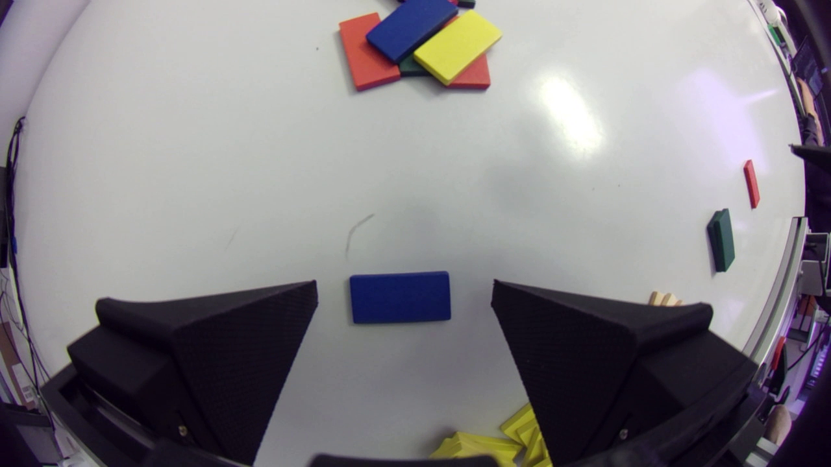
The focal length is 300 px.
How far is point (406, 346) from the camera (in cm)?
12.5
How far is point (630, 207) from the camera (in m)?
0.124
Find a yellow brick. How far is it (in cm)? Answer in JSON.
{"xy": [459, 43], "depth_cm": 11.7}
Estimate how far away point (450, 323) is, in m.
0.125
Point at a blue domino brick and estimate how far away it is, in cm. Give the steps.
Location: (393, 297)
Endpoints: (351, 300), (449, 295)
Size in the image = sqrt((449 - 351)^2 + (300 - 295)^2) = 98 px
Actual size: about 4.2 cm
Distance from the camera = focal length * actual size / size in the image = 300 * 4.2 / 98 = 12.9 cm
